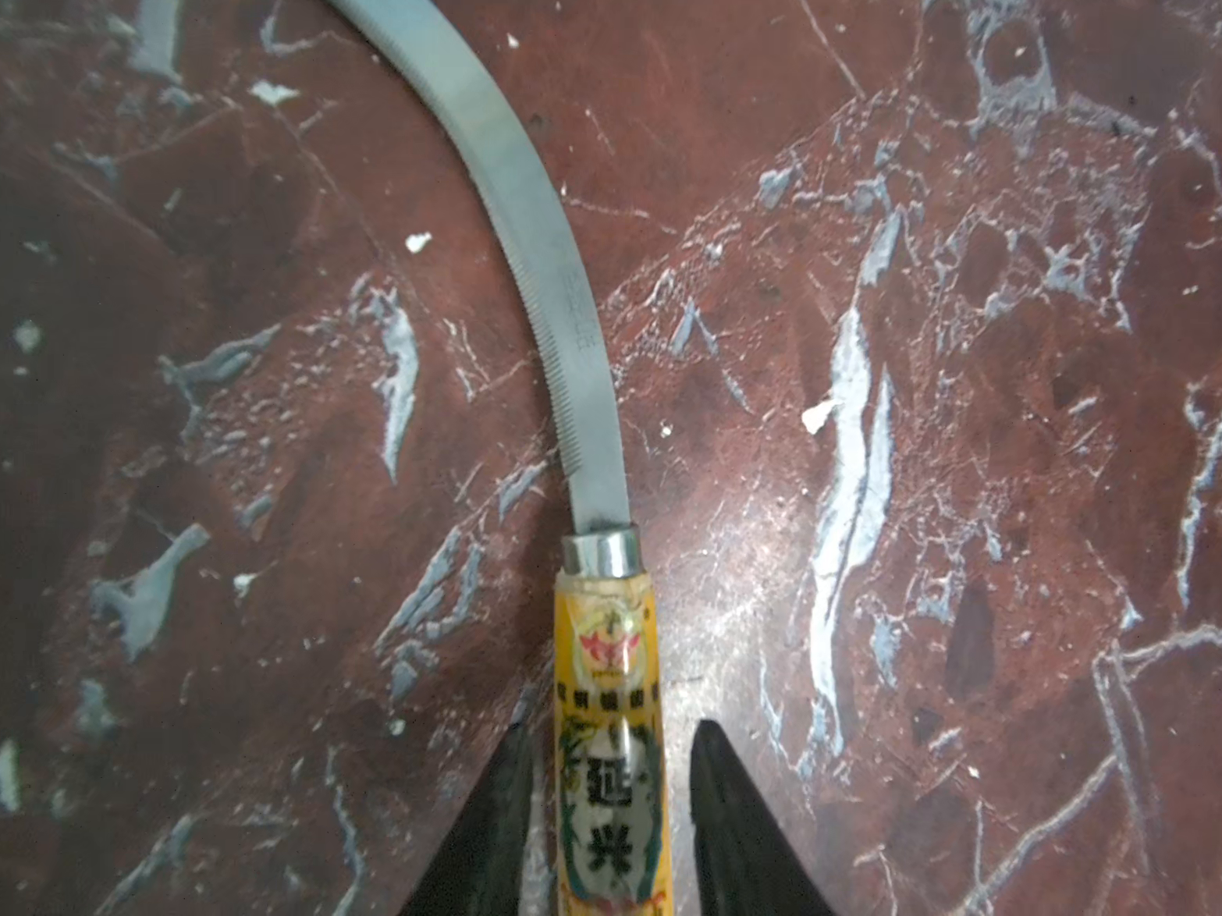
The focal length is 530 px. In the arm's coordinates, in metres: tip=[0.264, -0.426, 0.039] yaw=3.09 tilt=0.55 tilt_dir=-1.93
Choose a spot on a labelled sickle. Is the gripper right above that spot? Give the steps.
Labelled sickle: pixel (597, 483)
Going straight down, the gripper lands at: (610, 741)
Gap right in the image ≈ 0.000 m
Gap up in the image ≈ 0.044 m
Image right, in the arm's axes = (cos(yaw), sin(yaw)) = (cos(3.09), sin(3.09)) = (-0.999, 0.052)
Image up, in the arm's axes = (-sin(yaw), cos(yaw)) = (-0.052, -0.999)
Move = gap right * image right + gap up * image up = 0.000 * (-0.999, 0.052) + 0.044 * (-0.052, -0.999) = (-0.002, -0.044) m
New position = tip + move = (0.264, -0.426) + (-0.002, -0.044) = (0.262, -0.470) m
Length of the move = sqrt((-0.002)^2 + (-0.044)^2) = 0.044 m
Lined up (within 0.02 m)? 0.044 >= 0.02, so no
